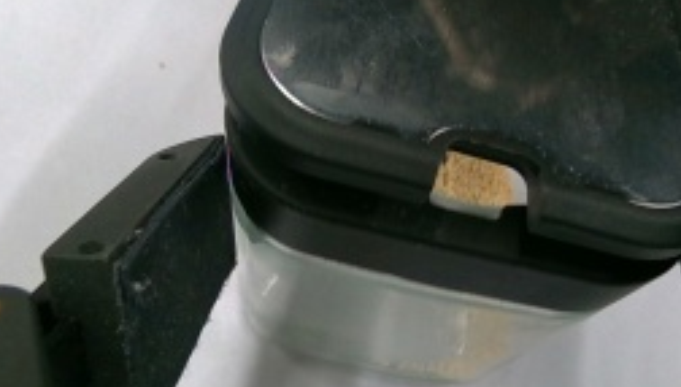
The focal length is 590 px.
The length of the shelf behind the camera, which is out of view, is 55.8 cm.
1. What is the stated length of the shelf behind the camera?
55.8 cm
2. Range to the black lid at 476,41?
8.0 cm
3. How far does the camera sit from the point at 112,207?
7.9 cm
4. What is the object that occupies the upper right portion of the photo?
A clear container with a black lid
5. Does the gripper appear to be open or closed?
The gripper appears to be open, with its visible jaw beside the container.
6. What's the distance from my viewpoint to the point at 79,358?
7.1 cm
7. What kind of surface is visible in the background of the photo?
A plain white surface
